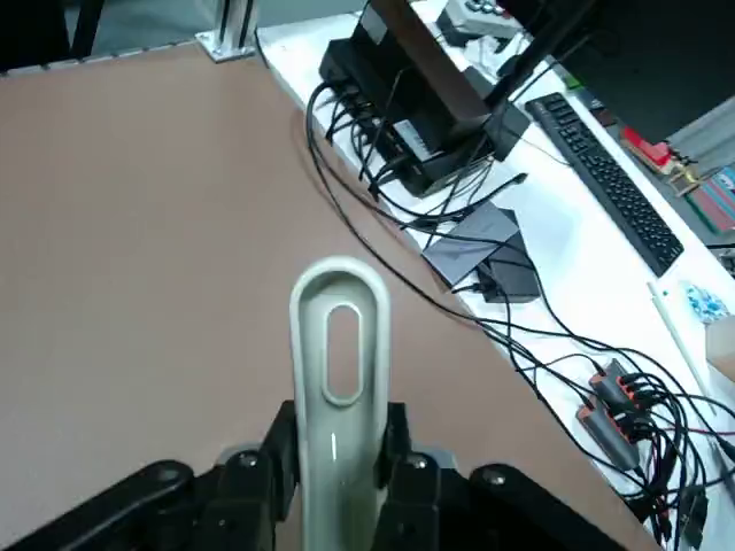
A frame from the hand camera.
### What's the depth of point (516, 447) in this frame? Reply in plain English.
From the look of it, point (516, 447) is 55.9 cm from the camera.

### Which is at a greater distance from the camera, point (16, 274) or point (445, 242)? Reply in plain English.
Comparing point (445, 242) and point (16, 274), the more distant object is point (445, 242).

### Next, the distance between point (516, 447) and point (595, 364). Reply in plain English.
The straight-line distance between point (516, 447) and point (595, 364) is 22.2 cm.

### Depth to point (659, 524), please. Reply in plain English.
Point (659, 524) lies at roughly 60.0 cm from the camera.

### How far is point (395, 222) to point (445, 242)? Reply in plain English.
From point (395, 222) to point (445, 242) it is 7.5 cm.

